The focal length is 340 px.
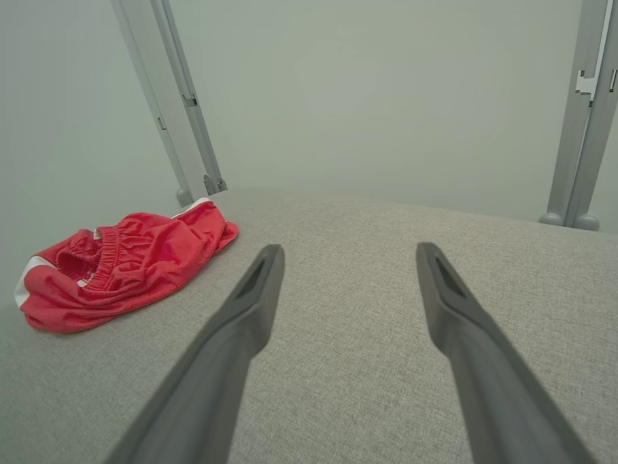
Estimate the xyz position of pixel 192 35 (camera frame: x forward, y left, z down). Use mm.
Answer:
(773, 266, -452)

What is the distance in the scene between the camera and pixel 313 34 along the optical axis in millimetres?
622

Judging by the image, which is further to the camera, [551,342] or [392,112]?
[392,112]

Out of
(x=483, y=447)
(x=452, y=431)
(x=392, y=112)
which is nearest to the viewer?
(x=483, y=447)

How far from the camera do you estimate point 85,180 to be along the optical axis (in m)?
0.72

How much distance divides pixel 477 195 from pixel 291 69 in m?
0.46

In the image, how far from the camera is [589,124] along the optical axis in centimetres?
48.4

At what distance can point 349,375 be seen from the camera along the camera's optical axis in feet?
0.73

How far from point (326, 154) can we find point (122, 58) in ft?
1.63

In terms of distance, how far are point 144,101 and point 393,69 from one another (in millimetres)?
587

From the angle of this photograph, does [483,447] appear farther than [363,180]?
No

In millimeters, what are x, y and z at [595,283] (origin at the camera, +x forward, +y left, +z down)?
(248, -233, 42)

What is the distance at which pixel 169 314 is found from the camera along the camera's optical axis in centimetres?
32.2

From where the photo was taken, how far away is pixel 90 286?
332mm

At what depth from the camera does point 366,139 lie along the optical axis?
68.3cm

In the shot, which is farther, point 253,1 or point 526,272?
point 253,1

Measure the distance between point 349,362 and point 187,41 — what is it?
2.739 ft

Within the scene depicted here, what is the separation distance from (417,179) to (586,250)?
401 millimetres

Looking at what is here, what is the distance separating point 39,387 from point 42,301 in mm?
84

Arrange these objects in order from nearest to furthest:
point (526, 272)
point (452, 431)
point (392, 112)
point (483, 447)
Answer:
point (483, 447)
point (452, 431)
point (526, 272)
point (392, 112)

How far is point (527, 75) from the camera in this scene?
0.48 meters

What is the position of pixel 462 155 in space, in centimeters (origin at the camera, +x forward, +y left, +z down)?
(59.8, -28.8, -14.3)

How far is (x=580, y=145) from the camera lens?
1.638ft
